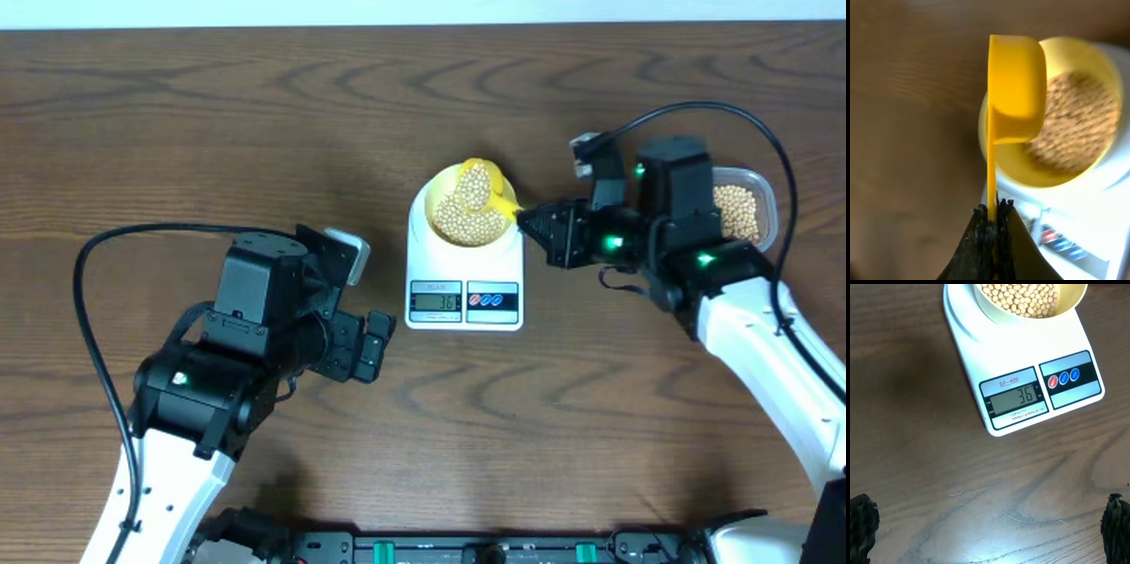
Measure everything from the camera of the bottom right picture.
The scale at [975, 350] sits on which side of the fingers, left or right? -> Left.
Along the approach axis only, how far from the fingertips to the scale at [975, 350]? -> ~211 millimeters.
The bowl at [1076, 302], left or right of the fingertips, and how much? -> 77 millimeters right.
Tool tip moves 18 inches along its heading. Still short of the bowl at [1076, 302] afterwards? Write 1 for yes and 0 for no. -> 0
